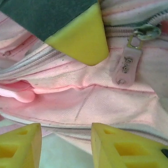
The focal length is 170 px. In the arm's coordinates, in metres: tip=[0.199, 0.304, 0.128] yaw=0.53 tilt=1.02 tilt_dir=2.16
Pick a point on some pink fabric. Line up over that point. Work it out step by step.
Pink fabric: at (101, 99)
Spot straight below the gripper: (79, 151)
Error right in the picture ≈ 0.023 m
Error up in the picture ≈ 0.029 m
Picture right, in the arm's axes = (cos(yaw), sin(yaw)) = (cos(0.53), sin(0.53)) = (0.863, 0.506)
Picture up, in the arm's axes = (-sin(yaw), cos(yaw)) = (-0.506, 0.863)
Move = error right · picture right + error up · picture up = 0.023 · (0.863, 0.506) + 0.029 · (-0.506, 0.863) = (0.005, 0.037) m
Goal = tip + move = (0.199, 0.304) + (0.005, 0.037) = (0.204, 0.341) m
Length of the move = √(0.005² + 0.037²) = 0.037 m
Lined up before moving (within 0.02 m)? 0.037 ≥ 0.02, so no
